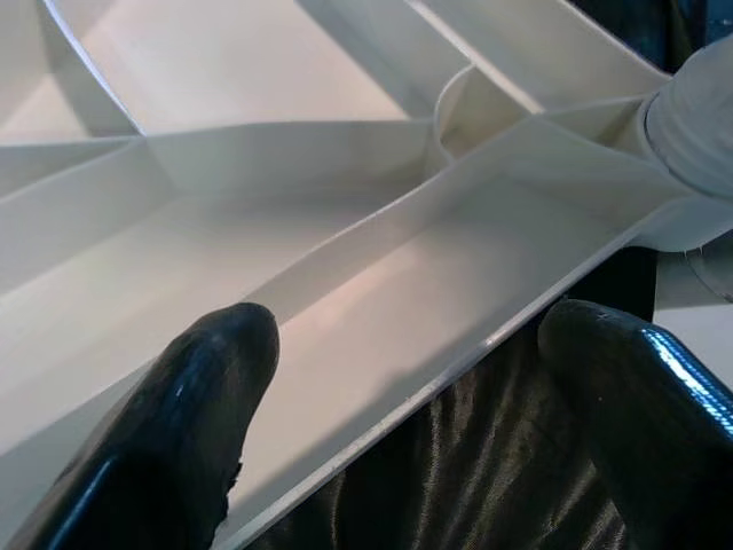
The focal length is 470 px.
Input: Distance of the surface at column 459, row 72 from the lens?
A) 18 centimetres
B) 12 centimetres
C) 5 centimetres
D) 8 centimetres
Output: A) 18 centimetres
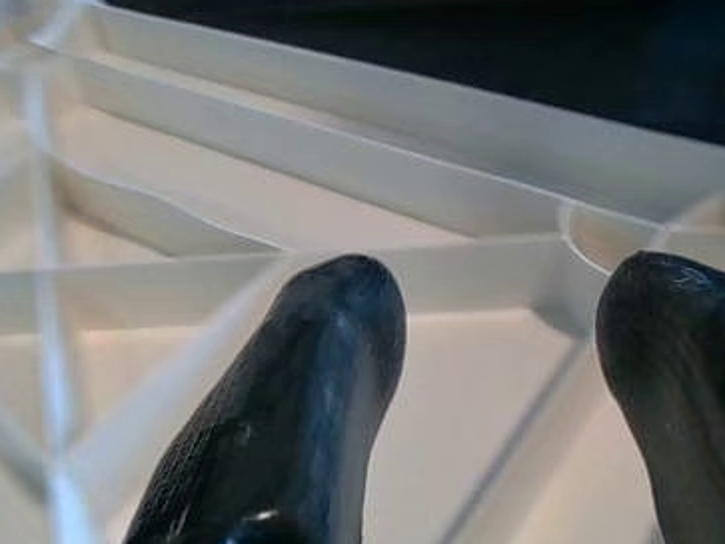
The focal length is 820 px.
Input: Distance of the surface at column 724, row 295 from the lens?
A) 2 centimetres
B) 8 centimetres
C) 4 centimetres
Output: B) 8 centimetres
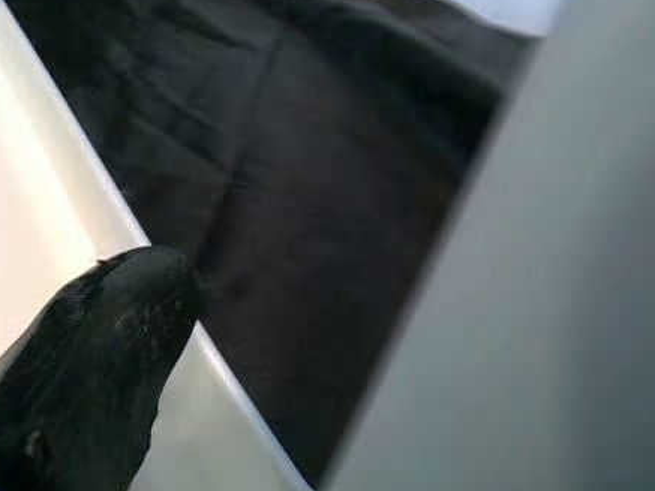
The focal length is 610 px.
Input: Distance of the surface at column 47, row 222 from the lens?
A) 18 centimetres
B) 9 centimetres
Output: A) 18 centimetres
